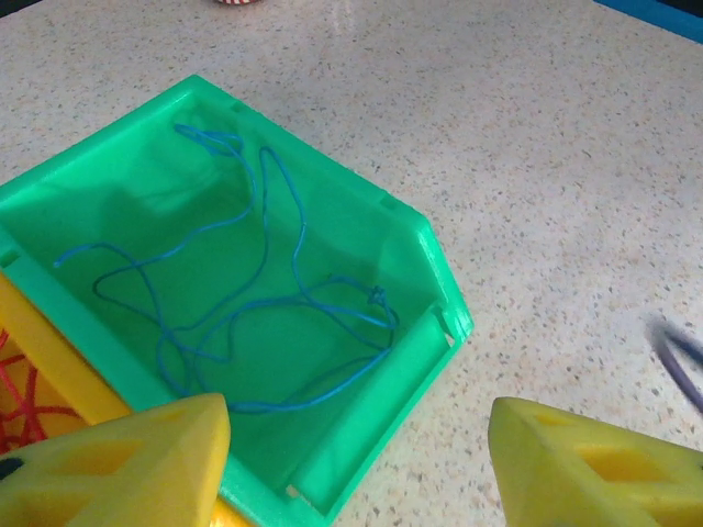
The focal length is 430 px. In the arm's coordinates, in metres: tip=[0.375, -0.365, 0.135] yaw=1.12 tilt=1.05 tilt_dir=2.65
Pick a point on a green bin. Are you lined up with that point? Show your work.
Green bin: pixel (445, 286)
Spot straight below the gripper: (345, 468)
Offset right in the picture ≈ 0.040 m
Offset up in the picture ≈ 0.068 m
Picture right, in the arm's axes = (cos(yaw), sin(yaw)) = (cos(1.12), sin(1.12)) = (0.436, 0.900)
Picture up, in the arm's axes = (-sin(yaw), cos(yaw)) = (-0.900, 0.436)
Move = offset right · picture right + offset up · picture up = 0.040 · (0.436, 0.900) + 0.068 · (-0.900, 0.436) = (-0.044, 0.066) m
New position = tip + move = (0.375, -0.365) + (-0.044, 0.066) = (0.331, -0.299) m
Length of the move = √((-0.044)² + 0.066²) = 0.079 m
Lined up (within 0.02 m)? 0.079 ≥ 0.02, so no
